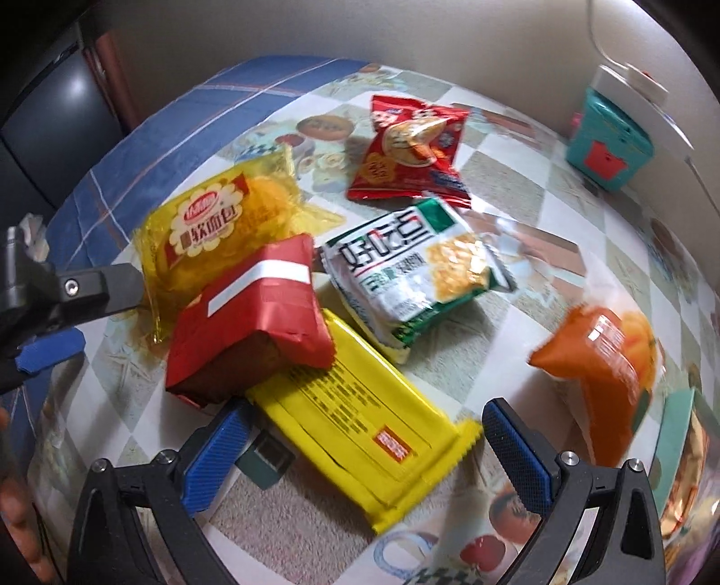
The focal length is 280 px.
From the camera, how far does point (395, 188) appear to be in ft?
0.506

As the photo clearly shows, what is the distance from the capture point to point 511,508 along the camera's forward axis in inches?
3.86

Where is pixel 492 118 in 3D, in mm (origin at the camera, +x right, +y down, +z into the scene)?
(136, -212, 214)

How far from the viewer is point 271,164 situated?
12.1 centimetres

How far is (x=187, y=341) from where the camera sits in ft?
0.304

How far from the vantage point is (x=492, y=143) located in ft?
0.636

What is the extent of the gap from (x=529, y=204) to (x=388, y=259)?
0.442ft

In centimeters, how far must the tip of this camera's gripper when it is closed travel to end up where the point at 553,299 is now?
12.2

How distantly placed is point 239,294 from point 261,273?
0.44 inches

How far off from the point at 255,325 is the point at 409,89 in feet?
1.009

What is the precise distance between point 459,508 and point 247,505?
99mm

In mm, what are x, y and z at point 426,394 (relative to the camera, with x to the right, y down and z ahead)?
(28, 35, 120)

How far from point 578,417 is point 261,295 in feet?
0.504

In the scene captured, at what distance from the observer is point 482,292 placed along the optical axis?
0.114 meters

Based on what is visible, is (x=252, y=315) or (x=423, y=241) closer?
(x=252, y=315)

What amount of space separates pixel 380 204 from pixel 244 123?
0.599ft

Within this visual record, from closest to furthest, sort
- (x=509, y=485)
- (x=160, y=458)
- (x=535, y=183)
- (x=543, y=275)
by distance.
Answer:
(x=160, y=458) → (x=509, y=485) → (x=543, y=275) → (x=535, y=183)

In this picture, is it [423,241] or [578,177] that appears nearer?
[423,241]

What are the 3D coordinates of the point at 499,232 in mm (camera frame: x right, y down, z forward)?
(85, -53, 154)

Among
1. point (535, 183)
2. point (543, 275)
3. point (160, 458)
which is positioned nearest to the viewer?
point (160, 458)

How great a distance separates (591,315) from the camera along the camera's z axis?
0.301 feet

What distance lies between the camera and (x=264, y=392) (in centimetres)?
10.2

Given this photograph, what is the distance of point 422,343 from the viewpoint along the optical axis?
0.129 m

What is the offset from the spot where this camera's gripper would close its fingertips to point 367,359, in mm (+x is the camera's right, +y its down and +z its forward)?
(0, -20, -22)

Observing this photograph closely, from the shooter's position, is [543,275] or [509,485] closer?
[509,485]

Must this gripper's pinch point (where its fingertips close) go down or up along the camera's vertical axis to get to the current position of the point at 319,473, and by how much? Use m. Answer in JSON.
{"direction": "down", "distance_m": 0.032}

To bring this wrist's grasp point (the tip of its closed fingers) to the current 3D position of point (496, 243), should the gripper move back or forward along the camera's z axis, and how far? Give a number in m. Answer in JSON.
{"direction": "forward", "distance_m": 0.021}
